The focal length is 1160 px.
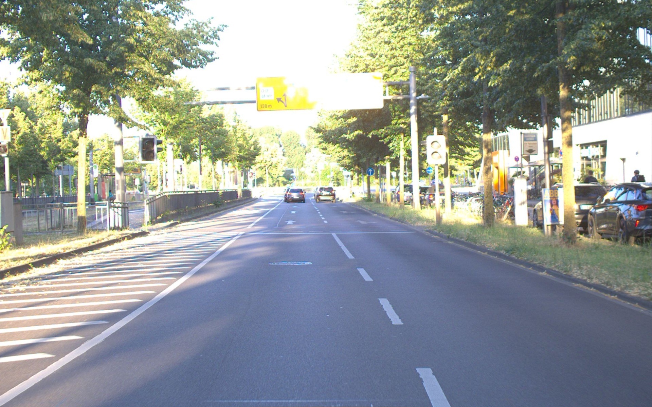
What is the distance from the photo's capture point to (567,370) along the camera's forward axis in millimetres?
9223

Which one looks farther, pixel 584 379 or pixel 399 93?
pixel 399 93

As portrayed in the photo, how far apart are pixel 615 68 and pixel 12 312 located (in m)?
16.6

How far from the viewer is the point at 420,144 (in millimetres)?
64401

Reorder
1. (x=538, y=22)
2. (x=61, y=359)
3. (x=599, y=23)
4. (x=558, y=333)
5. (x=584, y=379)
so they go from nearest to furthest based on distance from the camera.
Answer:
(x=584, y=379), (x=61, y=359), (x=558, y=333), (x=599, y=23), (x=538, y=22)

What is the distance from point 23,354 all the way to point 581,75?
16785mm

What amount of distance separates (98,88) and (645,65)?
17.3 m

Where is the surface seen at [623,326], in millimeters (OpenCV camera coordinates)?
(3135, 1320, 12147)

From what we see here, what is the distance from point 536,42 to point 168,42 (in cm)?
1136

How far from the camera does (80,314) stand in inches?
535

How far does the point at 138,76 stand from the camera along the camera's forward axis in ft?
108

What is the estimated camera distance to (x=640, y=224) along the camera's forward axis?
26.3 meters

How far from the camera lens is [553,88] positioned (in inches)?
1043

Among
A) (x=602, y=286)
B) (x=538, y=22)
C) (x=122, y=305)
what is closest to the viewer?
(x=122, y=305)

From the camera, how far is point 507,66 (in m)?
26.5

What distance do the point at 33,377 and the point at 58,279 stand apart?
1003 cm

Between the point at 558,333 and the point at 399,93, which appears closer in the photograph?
the point at 558,333

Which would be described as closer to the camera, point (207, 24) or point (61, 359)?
point (61, 359)

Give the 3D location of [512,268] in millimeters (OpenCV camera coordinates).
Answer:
(3321, 1205, 20462)

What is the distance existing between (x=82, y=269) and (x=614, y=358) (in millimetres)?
12667

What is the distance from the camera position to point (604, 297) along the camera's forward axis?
15067 millimetres

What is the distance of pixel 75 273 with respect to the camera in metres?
20.1

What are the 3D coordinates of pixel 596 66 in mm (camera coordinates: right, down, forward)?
(5437, -2633, 23203)
